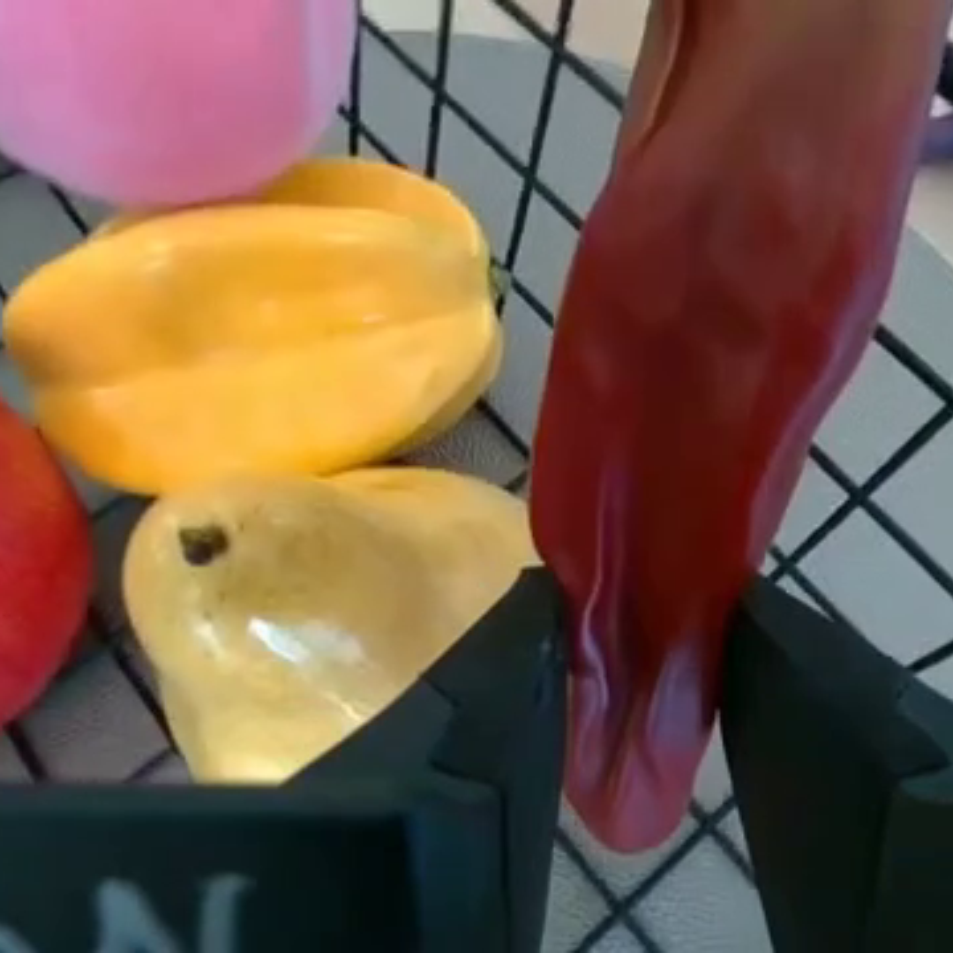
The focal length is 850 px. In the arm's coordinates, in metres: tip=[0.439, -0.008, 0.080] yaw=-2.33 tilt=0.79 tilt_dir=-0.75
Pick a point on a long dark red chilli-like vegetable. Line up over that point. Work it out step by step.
Long dark red chilli-like vegetable: pixel (726, 371)
Where the gripper would land: (631, 614)
Gap right in the image ≈ 0.008 m
Gap up in the image ≈ 0.016 m
Image right, in the arm's axes = (cos(yaw), sin(yaw)) = (cos(-2.33), sin(-2.33)) = (-0.688, -0.725)
Image up, in the arm's axes = (-sin(yaw), cos(yaw)) = (0.725, -0.688)
Move = gap right × image right + gap up × image up = 0.008 × (-0.688, -0.725) + 0.016 × (0.725, -0.688) = (0.006, -0.017) m
New position = tip + move = (0.439, -0.008) + (0.006, -0.017) = (0.445, -0.025) m
Distance to move = √(0.006² + (-0.017)²) = 0.018 m
Lined up to begin with (within 0.02 m)? 0.018 < 0.02, so yes
